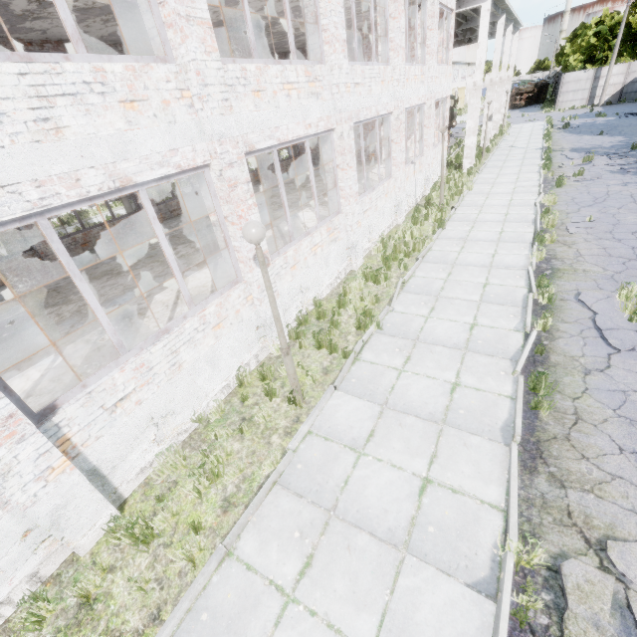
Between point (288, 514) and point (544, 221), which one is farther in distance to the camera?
point (544, 221)

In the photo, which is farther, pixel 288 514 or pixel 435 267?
pixel 435 267

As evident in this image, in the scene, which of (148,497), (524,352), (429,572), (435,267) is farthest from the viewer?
(435,267)

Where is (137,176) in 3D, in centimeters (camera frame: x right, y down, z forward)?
(-245, -193, 432)

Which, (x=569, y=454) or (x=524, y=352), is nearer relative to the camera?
(x=569, y=454)

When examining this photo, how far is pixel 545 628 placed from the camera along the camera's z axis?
3139 mm

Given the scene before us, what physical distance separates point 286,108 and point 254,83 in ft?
3.17

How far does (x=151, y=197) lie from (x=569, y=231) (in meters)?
16.6

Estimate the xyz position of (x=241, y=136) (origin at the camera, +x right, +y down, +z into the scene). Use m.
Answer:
(-1.39, -3.26, 5.72)

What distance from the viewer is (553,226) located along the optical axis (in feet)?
35.6

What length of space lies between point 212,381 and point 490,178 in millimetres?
18357

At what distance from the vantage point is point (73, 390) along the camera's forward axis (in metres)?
4.19

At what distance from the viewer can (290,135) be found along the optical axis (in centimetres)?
684

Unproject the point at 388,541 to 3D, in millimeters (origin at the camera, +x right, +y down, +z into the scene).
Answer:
(870, 2771, 3949)

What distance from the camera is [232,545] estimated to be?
13.7 ft

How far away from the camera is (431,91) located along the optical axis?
46.6 ft

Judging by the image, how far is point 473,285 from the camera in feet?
28.2

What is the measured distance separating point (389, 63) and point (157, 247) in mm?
10351

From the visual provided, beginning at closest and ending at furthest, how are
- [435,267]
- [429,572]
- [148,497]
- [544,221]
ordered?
[429,572] → [148,497] → [435,267] → [544,221]

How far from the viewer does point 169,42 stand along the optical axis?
4.50 metres

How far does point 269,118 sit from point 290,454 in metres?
6.18

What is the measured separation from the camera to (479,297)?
8102mm

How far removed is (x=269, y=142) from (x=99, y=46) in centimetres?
1164
